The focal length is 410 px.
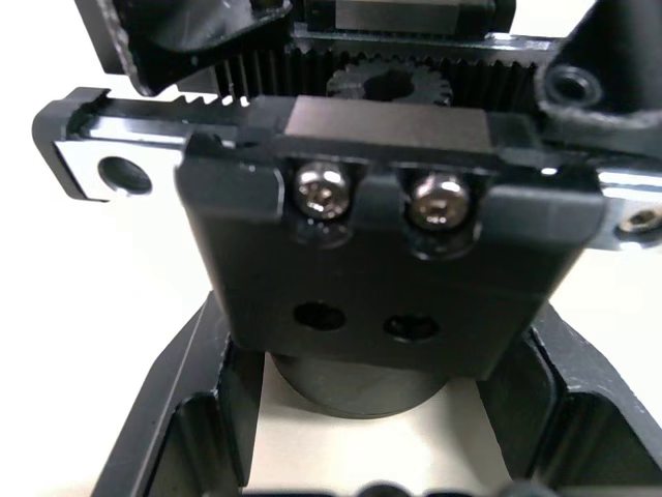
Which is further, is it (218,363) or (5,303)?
(5,303)

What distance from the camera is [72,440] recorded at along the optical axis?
0.273ft

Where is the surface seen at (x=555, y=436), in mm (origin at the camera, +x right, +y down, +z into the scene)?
(34, 29, 61)

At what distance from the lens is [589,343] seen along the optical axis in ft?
0.209

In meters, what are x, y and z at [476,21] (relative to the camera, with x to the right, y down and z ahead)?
(0.022, -0.034, 0.061)

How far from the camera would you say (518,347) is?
66 mm

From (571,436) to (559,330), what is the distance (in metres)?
0.016

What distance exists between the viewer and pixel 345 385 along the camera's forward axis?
0.247 ft

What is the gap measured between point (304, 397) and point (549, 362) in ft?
0.158

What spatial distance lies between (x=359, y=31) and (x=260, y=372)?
62 millimetres

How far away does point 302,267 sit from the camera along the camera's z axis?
4.8 centimetres

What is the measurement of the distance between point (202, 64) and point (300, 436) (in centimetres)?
7.1

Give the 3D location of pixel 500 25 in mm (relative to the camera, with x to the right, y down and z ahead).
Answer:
(27, -36, 64)

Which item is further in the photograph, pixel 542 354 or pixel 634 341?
pixel 634 341

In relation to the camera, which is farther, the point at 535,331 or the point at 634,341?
the point at 634,341

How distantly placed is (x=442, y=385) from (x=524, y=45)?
66mm

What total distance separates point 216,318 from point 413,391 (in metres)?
0.038

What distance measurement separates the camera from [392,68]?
5.6cm

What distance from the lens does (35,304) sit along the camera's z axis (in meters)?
0.101

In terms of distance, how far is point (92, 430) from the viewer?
0.276ft

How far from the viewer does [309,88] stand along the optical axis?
0.064m
